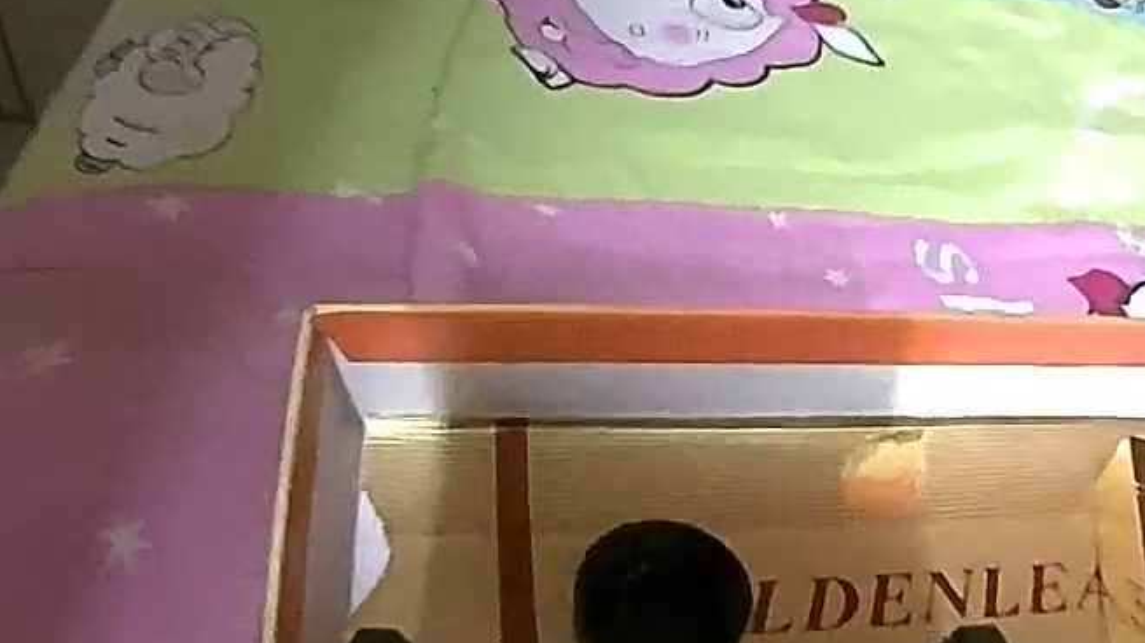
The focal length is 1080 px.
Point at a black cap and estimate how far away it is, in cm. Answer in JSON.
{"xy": [659, 605], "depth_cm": 17.7}
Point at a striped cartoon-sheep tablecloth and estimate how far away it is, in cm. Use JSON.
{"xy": [700, 130], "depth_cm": 28.5}
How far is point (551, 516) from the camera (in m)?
0.199
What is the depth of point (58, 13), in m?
1.309
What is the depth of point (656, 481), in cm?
20.7
